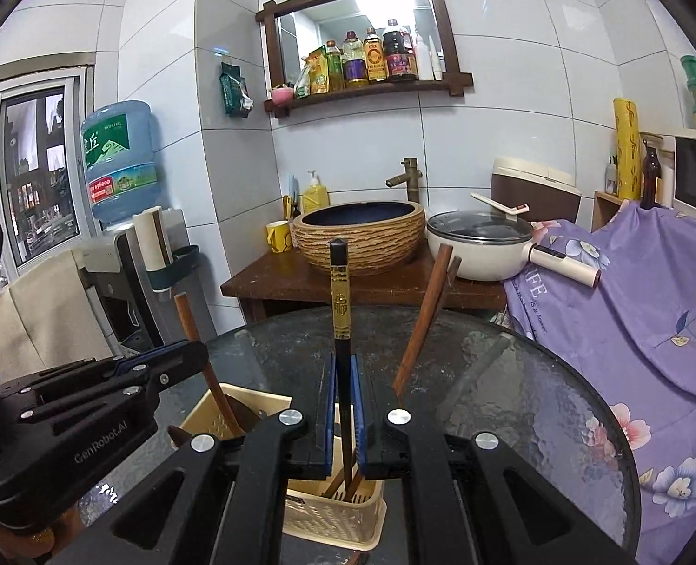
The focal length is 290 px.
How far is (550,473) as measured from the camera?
0.206m

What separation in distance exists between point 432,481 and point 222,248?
0.909m

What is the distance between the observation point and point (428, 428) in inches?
2.81

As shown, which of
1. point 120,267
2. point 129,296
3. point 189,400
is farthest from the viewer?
point 129,296

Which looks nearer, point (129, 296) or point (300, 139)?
point (129, 296)

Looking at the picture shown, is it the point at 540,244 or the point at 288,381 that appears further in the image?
the point at 540,244

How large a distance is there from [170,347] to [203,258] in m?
0.861

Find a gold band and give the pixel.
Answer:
(341,307)

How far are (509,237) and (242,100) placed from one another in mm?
884

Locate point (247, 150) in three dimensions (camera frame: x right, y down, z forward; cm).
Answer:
(-36.0, -47.8, 90.6)

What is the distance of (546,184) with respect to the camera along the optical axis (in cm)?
62.9

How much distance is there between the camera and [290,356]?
48.5cm

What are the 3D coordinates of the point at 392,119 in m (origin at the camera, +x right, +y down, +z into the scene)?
(0.161, -0.586, 0.901)

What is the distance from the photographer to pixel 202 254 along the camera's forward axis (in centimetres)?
88.2

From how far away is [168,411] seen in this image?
36.1 cm

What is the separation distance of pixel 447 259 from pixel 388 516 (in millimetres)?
256

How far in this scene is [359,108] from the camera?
0.914 metres

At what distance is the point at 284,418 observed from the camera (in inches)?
2.91
